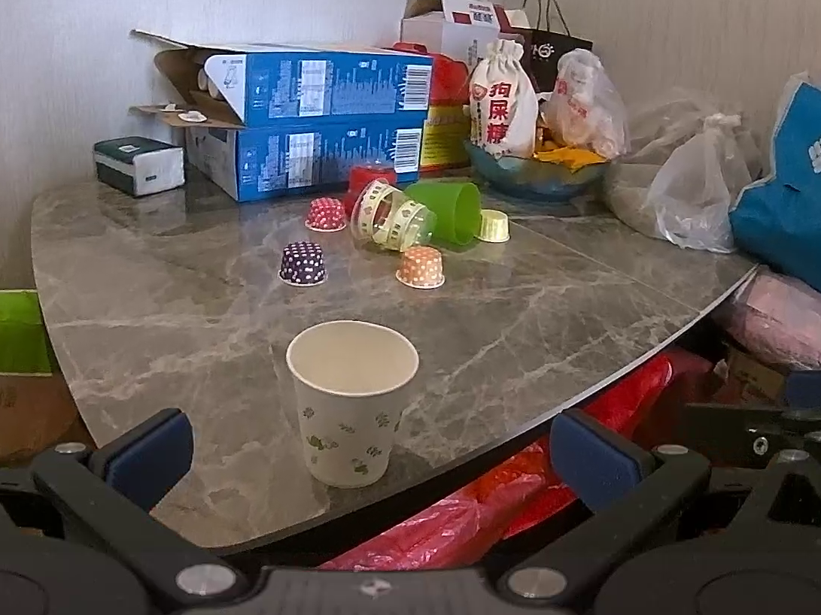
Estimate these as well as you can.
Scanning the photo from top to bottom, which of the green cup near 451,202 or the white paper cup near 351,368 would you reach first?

the green cup

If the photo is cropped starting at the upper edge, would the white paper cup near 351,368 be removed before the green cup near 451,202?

no

